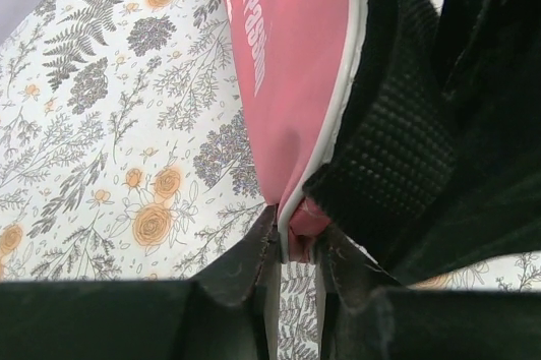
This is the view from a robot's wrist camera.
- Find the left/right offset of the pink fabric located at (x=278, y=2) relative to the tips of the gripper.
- Left 8 mm
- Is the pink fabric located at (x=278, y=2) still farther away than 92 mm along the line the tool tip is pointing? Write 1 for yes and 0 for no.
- 0
